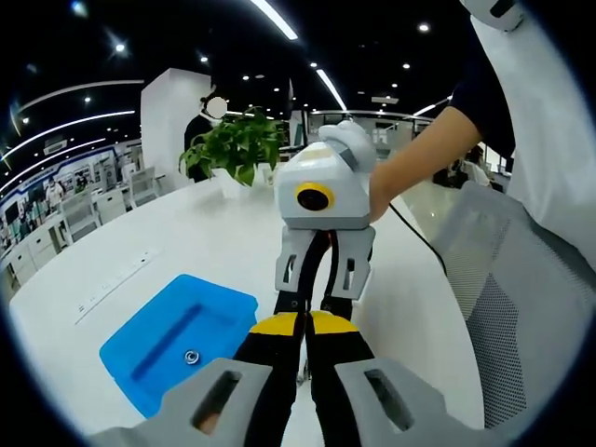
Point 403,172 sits 0.199m from the camera.
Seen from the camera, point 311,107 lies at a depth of 5.137m.
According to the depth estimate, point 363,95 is 4.593m from the camera.
